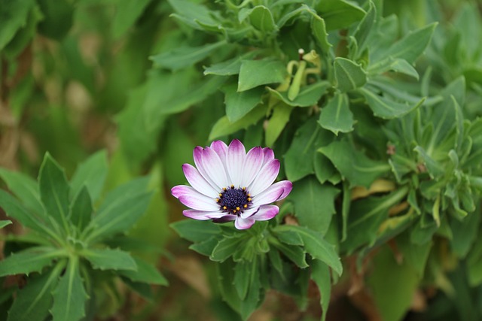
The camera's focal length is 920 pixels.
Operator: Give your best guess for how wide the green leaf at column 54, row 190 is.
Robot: ~1.5 cm
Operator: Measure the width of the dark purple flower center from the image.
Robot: ~1.5 cm
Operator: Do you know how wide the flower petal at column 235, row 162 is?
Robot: ~0.8 cm
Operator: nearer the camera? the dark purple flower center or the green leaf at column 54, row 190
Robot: the dark purple flower center
